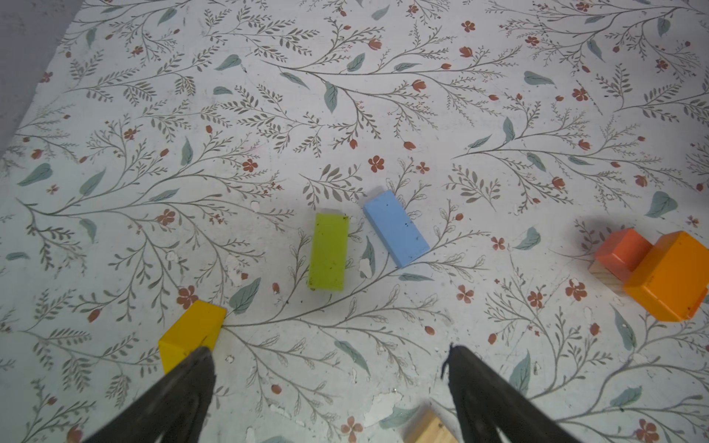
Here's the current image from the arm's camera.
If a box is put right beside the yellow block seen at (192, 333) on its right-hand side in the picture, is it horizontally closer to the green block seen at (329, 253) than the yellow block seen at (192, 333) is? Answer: yes
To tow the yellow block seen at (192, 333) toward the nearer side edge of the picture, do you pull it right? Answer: no
